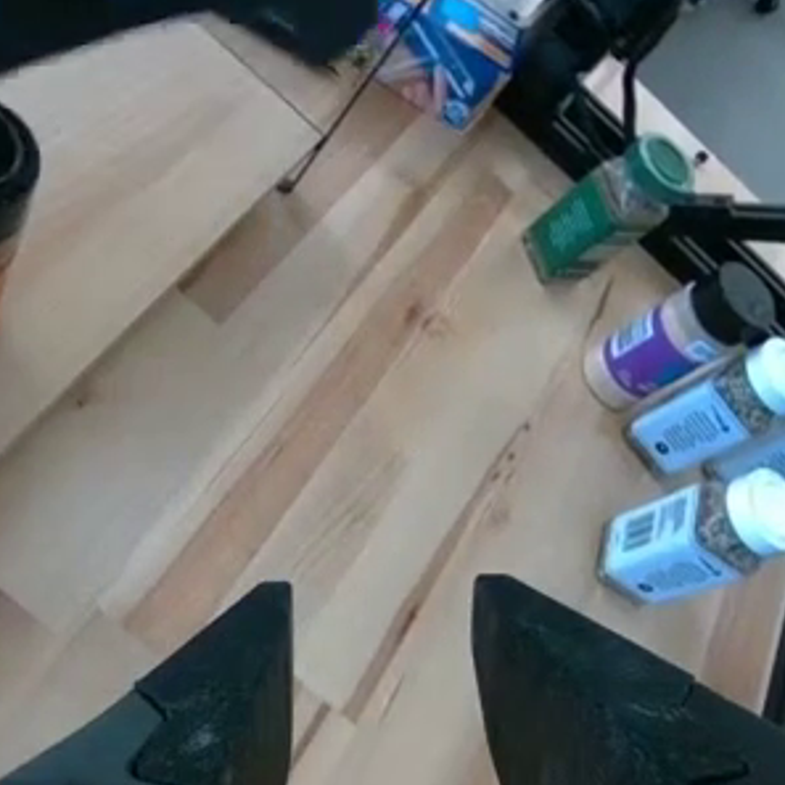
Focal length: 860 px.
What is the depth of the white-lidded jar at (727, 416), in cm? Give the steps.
Physical size ≈ 4.5 cm
Edge pixels: (705, 377), (741, 441)
Apparent size = sqrt((741 - 705)^2 + (441 - 377)^2) = 73 px
Distance from the camera = focal length * physical size / apparent size = 860 * 4.5 / 73 = 53.0 cm
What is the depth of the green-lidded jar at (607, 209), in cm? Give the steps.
Physical size ≈ 5.2 cm
Edge pixels: (583, 177), (632, 243)
Apparent size = sqrt((632 - 583)^2 + (243 - 177)^2) = 82 px
Distance from the camera = focal length * physical size / apparent size = 860 * 5.2 / 82 = 54.5 cm
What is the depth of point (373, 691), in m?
0.420
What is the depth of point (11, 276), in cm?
36.5
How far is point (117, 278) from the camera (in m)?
0.388
